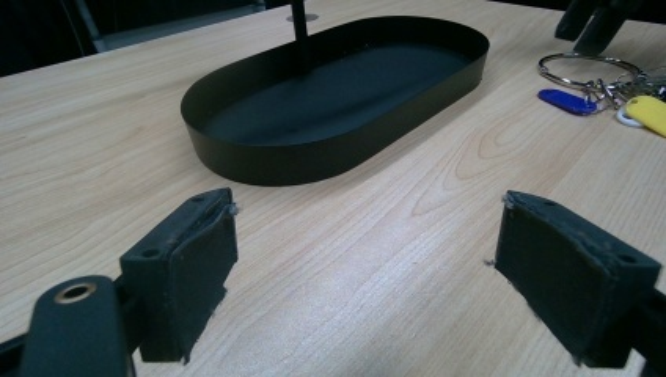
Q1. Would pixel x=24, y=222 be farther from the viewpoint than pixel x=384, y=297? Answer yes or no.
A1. yes

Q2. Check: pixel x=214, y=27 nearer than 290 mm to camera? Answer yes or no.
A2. no

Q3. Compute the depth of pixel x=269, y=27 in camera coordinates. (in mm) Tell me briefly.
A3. Pixel x=269, y=27 is at a depth of 499 mm.

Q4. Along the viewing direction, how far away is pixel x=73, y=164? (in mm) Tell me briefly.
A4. The range from the camera to pixel x=73, y=164 is 254 mm.

